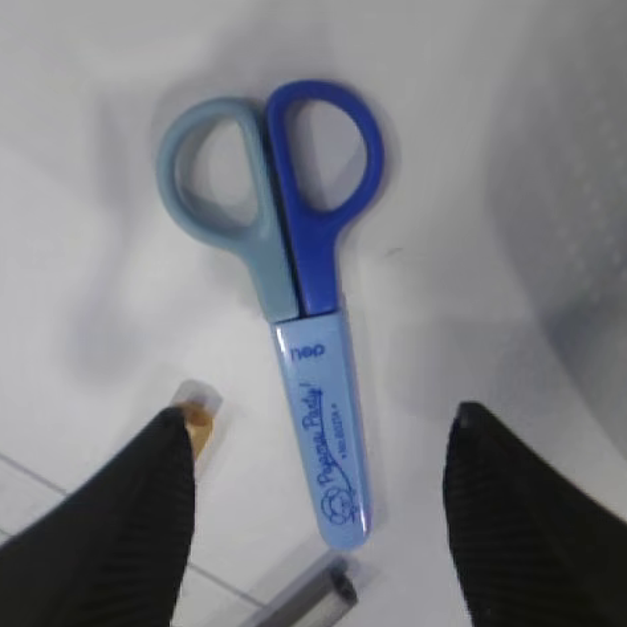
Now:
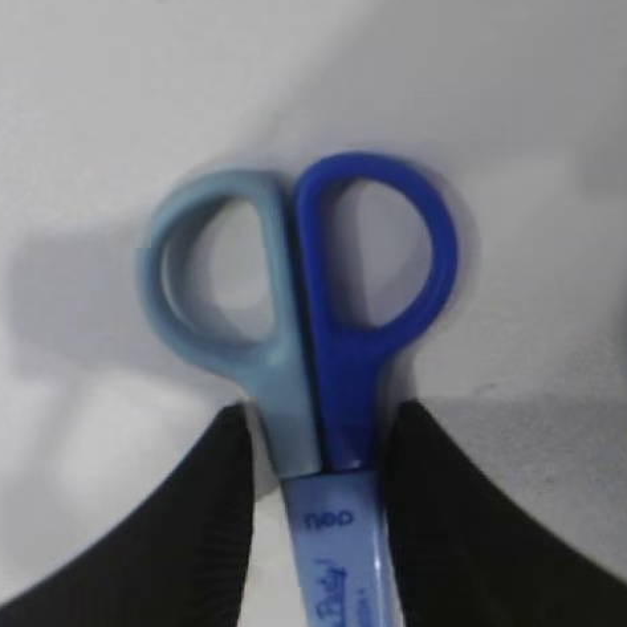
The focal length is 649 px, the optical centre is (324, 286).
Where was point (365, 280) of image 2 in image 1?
[321, 175]
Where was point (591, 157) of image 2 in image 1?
[472, 74]
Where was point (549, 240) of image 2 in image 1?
[449, 137]
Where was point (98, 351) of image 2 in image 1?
[132, 243]
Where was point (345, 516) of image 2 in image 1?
[318, 348]
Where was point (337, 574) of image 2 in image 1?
[315, 394]
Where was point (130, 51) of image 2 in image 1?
[143, 18]
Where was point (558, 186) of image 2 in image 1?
[451, 97]
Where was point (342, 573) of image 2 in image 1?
[319, 392]
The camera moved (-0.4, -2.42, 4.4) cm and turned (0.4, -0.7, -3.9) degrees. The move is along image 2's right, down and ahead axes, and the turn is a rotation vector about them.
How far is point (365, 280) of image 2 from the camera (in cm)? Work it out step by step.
Match in image 1: (321, 175)
Lens distortion: small
Corrected for the turn = (321, 175) rotated by (-0.4, 0.7, 3.9) degrees = (336, 180)
Parallax in y = 180 - 280 = -100 px
Pixels from centre = 180 - 286 = -106 px
Depth = (focal length * move down - pixels from centre * move ahead) / parallax = (649 * (-2.42) - (-106) * 4.4) / (-100) = (-1570.58 - (-466.4)) / (-100) = -1104.18 / (-100) = 11.0 cm
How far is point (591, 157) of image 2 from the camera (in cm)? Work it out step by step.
Match in image 1: (472, 74)
Lens distortion: small
Corrected for the turn = (472, 74) rotated by (-0.4, 0.7, 3.9) degrees = (494, 89)
Parallax in x = 494 - 591 = -97 px
Pixels from centre = 494 - 324 = 170 px
Depth = (focal length * move right - pixels from centre * move ahead) / parallax = (649 * (-0.4) - 170 * 4.4) / (-97) = (-259.6 - 748) / (-97) = -1007.6 / (-97) = 10.4 cm
